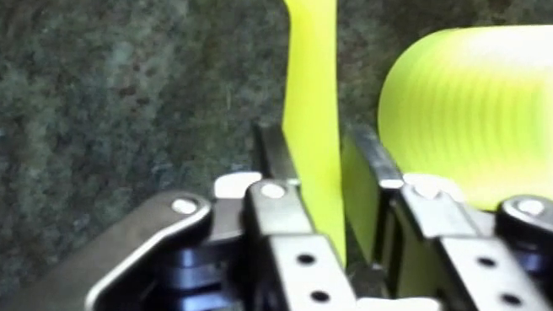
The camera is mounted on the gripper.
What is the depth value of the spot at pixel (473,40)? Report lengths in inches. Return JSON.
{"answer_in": 9.3}
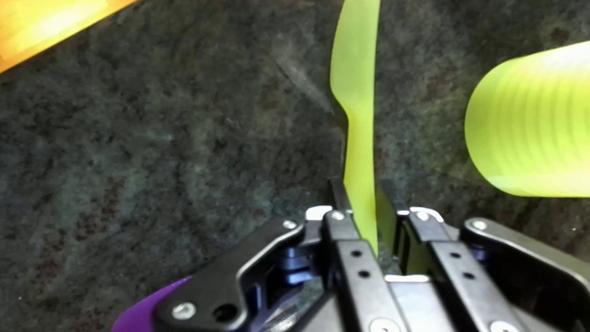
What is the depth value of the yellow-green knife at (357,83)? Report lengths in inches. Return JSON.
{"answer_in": 6.7}
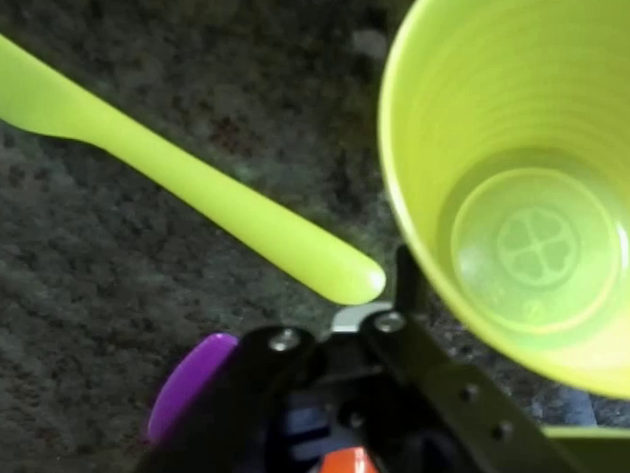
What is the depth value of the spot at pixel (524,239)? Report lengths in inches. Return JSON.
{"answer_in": 6.6}
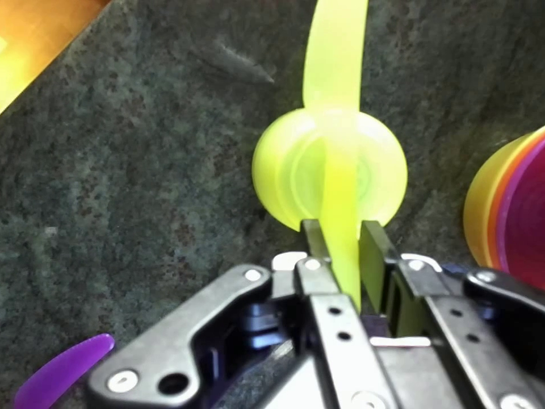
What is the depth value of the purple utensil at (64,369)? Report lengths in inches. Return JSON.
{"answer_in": 10.3}
